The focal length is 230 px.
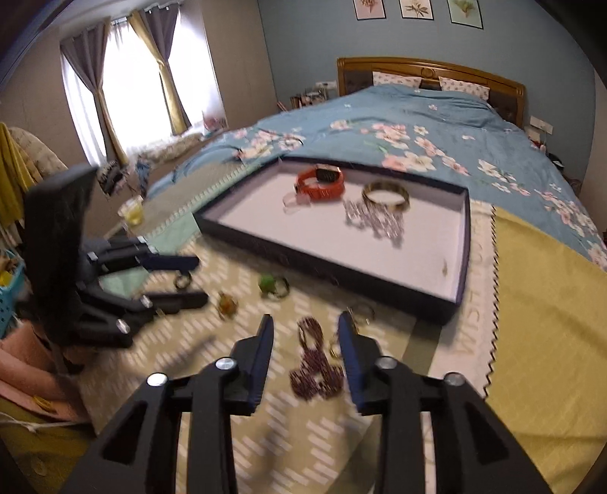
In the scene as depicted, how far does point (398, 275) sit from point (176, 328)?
20.8cm

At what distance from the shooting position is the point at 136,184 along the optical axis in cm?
156.8

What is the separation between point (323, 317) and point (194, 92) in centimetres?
283.7

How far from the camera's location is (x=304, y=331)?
0.171 meters

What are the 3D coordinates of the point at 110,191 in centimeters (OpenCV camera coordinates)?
(-165.7, -61.0, 139.7)

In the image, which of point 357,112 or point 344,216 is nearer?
point 344,216

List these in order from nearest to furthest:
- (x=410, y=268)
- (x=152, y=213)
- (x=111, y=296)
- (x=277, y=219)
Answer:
(x=111, y=296), (x=410, y=268), (x=277, y=219), (x=152, y=213)

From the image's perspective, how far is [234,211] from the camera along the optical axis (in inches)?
12.16

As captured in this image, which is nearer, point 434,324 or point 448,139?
point 434,324

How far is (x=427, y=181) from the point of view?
0.257 meters

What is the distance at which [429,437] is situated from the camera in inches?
3.90

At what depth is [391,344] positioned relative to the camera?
0.153m

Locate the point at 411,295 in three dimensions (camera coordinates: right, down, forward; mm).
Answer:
(75, 22, 151)

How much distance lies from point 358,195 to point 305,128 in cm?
88.9

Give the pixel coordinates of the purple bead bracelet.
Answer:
(315, 365)

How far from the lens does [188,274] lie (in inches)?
9.18

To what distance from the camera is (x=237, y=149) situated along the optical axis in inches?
32.79

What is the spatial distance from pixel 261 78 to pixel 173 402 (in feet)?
10.086
